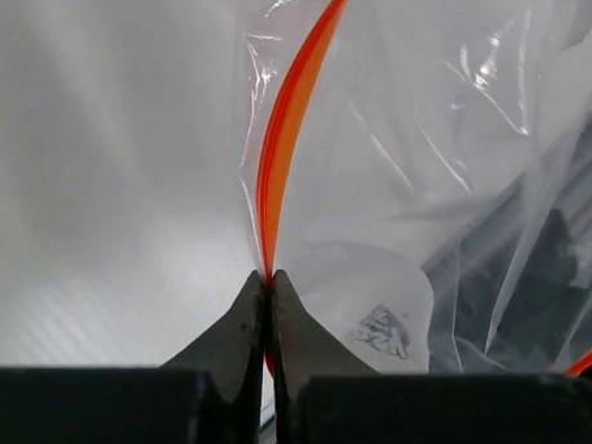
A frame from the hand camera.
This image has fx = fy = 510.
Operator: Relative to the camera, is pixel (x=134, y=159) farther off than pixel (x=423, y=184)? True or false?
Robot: False
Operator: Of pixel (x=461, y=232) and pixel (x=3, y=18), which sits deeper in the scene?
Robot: Pixel (x=461, y=232)
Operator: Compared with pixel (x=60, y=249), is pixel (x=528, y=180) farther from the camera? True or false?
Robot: True
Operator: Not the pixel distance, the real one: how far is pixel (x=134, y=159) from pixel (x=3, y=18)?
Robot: 8.4 centimetres
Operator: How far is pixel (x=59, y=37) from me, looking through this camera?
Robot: 22.7 centimetres
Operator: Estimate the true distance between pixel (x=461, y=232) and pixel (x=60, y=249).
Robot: 28.9 centimetres
